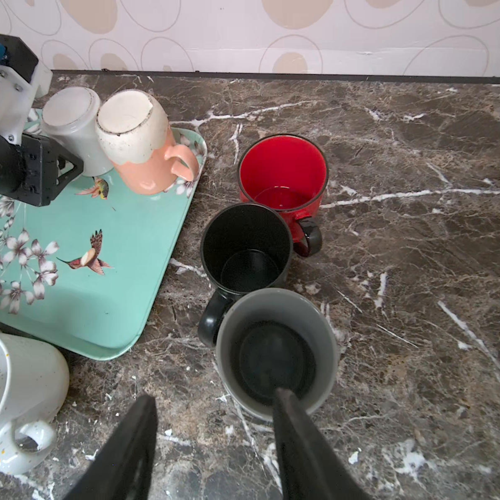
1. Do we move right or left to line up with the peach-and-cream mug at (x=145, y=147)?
left
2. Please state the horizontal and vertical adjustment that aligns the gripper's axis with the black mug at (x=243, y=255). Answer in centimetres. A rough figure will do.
right: 4 centimetres, down: 7 centimetres
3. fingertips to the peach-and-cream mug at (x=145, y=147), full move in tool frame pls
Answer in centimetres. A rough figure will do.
left: 8 centimetres, up: 4 centimetres, forward: 27 centimetres
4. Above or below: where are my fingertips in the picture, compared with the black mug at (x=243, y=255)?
below
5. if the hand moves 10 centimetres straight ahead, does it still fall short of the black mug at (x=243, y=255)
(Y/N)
Y
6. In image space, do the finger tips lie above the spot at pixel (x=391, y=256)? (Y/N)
N
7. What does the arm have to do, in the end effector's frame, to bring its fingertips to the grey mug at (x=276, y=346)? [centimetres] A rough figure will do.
right: 6 centimetres, down: 13 centimetres, forward: 15 centimetres
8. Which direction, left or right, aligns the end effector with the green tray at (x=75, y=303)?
left
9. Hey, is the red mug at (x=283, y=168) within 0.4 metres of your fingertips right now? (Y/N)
Y
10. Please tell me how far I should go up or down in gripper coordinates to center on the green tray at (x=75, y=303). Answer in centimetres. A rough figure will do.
down: 13 centimetres
